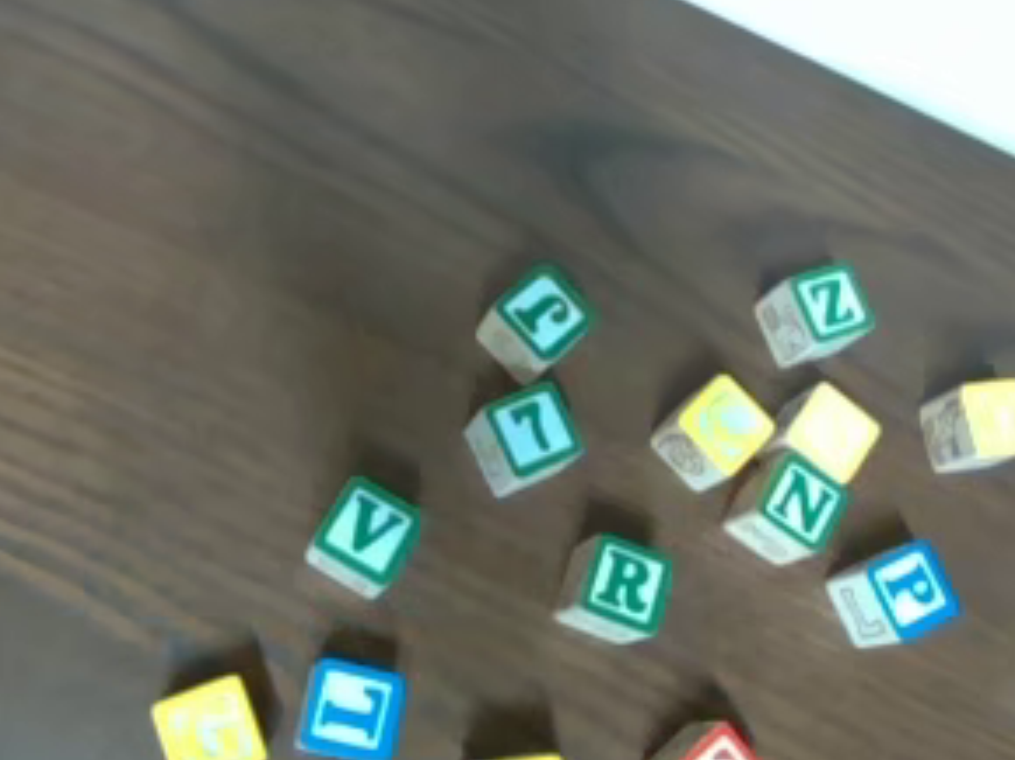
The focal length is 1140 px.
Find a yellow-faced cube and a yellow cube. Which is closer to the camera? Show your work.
Yellow-faced cube: pixel (712, 432), depth ≈ 42.9 cm
Yellow cube: pixel (204, 719), depth ≈ 36.9 cm
Comparison: 36.9 < 42.9
Closer to the camera: yellow cube
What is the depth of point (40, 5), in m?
0.454
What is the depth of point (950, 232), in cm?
51.0
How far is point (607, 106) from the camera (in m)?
0.492
